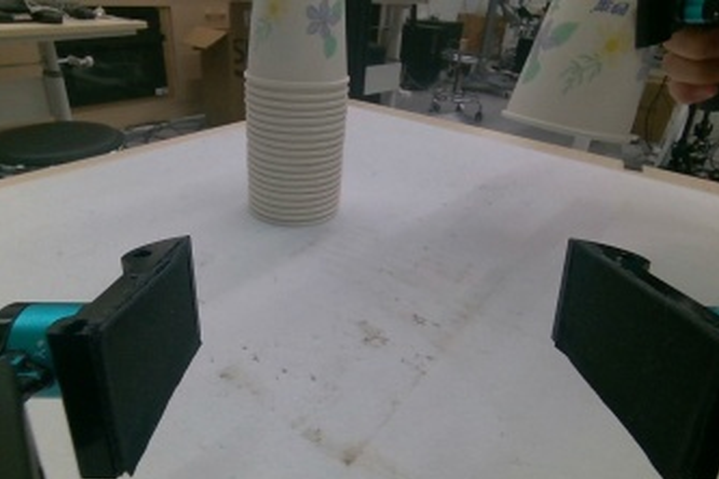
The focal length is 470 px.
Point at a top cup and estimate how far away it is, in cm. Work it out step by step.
Location: (299, 42)
Edge pixels: (251, 40), (344, 40)
Apparent size = 344 - 251 = 93 px
True size ~ 5.9 cm
Depth = focal length * true size / apparent size = 470 * 5.9 / 93 = 29.8 cm
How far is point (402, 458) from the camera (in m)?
0.184
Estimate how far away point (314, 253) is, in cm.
31.6
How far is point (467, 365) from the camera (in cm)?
23.1
